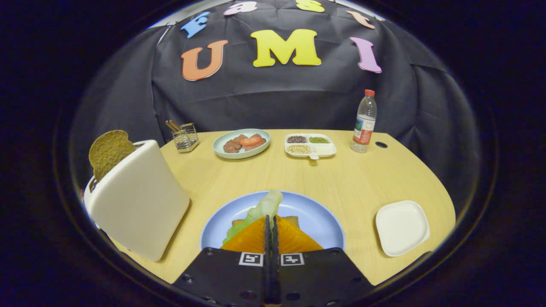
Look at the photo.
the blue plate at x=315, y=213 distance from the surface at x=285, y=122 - 603 mm
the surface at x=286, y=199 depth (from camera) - 228 mm
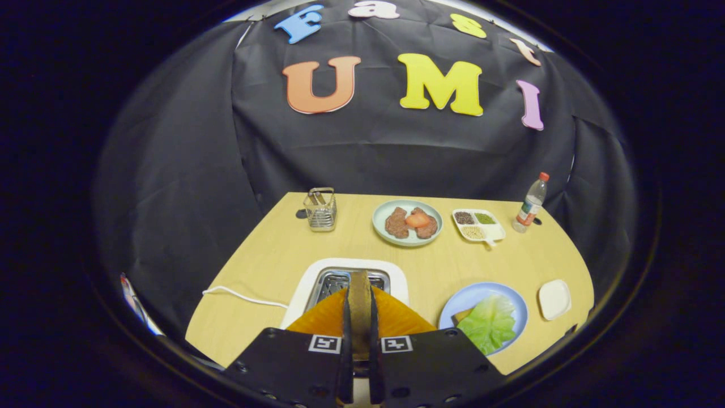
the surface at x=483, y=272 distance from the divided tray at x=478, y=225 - 198 mm
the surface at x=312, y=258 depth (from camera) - 406 mm
